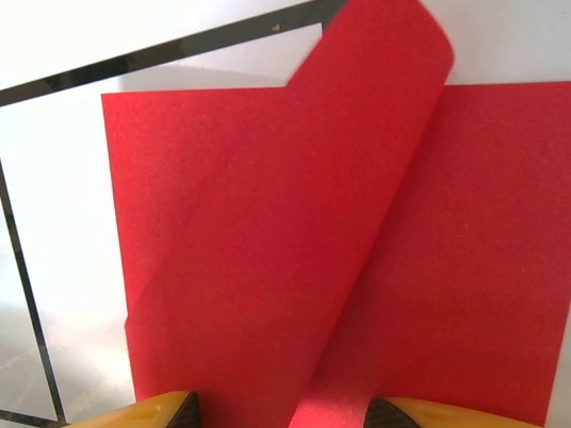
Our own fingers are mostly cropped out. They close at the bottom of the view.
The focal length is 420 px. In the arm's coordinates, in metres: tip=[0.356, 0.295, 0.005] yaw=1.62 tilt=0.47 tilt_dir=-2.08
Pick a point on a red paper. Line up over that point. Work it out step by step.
Red paper: pixel (254, 193)
Spot straight below the gripper: (292, 410)
Gap right in the picture ≈ -0.005 m
Gap up in the picture ≈ 0.048 m
Picture right, in the arm's axes = (cos(yaw), sin(yaw)) = (cos(1.62), sin(1.62)) = (-0.049, 0.999)
Picture up, in the arm's axes = (-sin(yaw), cos(yaw)) = (-0.999, -0.049)
Move = gap right × picture right + gap up × picture up = -0.005 × (-0.049, 0.999) + 0.048 × (-0.999, -0.049) = (-0.048, -0.007) m
Target = tip + move = (0.356, 0.295) + (-0.048, -0.007) = (0.308, 0.288) m
Distance to move = √((-0.048)² + (-0.007)²) = 0.049 m
Lined up already (within 0.02 m)? 0.049 ≥ 0.02, so no
